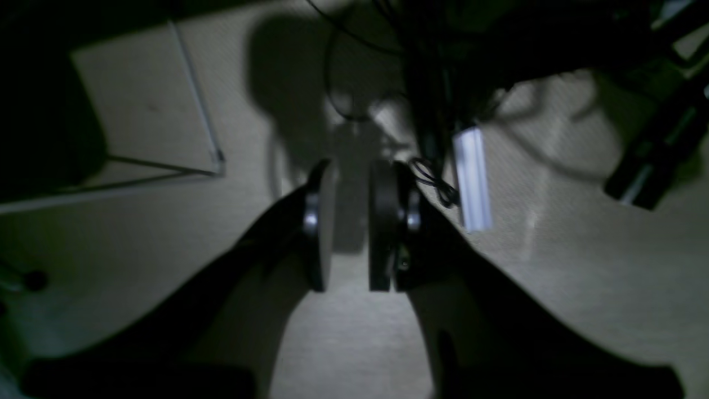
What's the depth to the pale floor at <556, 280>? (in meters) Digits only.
0.361

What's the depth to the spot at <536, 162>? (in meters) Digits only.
0.324

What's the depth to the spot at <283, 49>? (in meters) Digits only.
0.303

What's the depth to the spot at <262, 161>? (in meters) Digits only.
0.340

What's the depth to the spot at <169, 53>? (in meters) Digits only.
0.320

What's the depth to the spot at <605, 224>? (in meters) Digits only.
0.334

